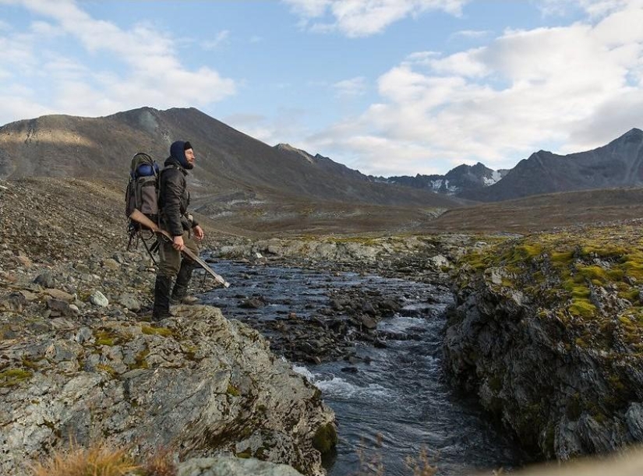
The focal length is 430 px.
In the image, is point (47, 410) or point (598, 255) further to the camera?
point (598, 255)

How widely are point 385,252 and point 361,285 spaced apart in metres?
25.2

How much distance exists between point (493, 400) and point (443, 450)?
294cm

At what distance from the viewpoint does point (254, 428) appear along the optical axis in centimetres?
945

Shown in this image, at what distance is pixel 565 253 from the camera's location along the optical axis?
1545 centimetres

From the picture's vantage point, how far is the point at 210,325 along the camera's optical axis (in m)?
10.6

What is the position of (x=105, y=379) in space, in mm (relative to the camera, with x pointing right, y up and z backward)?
(-3789, -2490, -7621)

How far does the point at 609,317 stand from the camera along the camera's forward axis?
34.8 feet

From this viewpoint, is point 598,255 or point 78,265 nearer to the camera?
point 598,255

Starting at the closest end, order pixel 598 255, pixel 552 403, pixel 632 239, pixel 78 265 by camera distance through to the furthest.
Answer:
pixel 552 403 < pixel 598 255 < pixel 632 239 < pixel 78 265

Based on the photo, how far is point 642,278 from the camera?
11992mm

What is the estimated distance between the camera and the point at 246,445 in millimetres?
9039

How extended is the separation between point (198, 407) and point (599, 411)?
830 centimetres

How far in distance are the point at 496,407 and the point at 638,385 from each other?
17.6 feet

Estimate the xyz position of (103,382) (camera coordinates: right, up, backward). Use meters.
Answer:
(-3.80, -2.51, -7.57)

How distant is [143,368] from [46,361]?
1565 millimetres

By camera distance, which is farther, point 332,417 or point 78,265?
point 78,265

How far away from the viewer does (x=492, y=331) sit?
51.9 ft

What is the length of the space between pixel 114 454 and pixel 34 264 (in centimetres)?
1986

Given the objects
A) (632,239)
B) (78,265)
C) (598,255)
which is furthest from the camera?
(78,265)

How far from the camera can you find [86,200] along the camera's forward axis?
51500mm

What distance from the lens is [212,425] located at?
8453mm

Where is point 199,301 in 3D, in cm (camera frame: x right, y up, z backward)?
(-743, -391, -2655)
